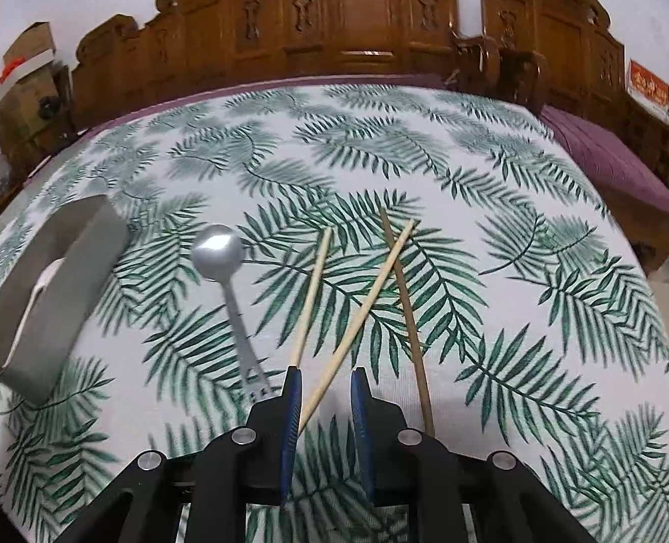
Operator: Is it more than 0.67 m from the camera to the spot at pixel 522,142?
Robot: no
